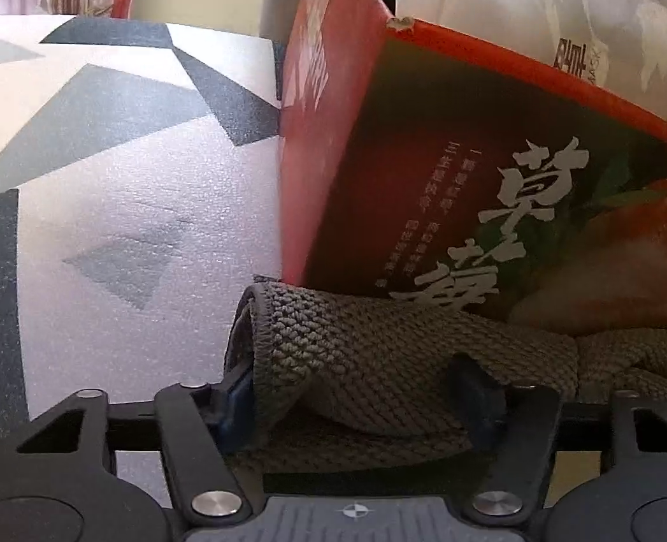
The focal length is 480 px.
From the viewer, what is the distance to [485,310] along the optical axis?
18.5cm

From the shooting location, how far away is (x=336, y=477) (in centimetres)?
14.9

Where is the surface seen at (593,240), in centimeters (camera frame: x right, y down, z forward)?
(9.5, -1.0, 15.7)

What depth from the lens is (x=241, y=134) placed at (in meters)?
0.272

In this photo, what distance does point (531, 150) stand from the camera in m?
0.125

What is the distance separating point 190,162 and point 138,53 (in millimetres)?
139

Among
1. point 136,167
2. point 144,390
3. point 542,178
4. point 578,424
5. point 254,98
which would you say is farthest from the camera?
point 254,98

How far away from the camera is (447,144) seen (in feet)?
0.405

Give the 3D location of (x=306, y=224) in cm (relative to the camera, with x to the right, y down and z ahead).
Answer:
(-0.9, -1.6, 16.2)

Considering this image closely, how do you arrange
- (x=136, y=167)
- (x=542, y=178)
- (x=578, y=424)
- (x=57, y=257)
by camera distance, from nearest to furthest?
(x=578, y=424) < (x=542, y=178) < (x=57, y=257) < (x=136, y=167)

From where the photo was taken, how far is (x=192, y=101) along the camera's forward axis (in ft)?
0.927

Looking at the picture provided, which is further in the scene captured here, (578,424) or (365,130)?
(365,130)

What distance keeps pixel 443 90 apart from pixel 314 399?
89mm

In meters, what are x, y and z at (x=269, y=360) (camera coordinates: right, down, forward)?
(-0.017, 0.023, 0.121)

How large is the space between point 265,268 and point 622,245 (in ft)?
0.494

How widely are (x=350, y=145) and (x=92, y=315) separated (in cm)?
12.2

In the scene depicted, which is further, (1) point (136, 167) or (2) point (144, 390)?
(1) point (136, 167)

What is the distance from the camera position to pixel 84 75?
0.273 meters

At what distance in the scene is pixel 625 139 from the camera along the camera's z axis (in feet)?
0.402

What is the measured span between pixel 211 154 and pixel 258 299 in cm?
14.9

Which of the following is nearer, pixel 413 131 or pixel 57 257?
pixel 413 131

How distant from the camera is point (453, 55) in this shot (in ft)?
0.339

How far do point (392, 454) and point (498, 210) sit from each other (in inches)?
3.30
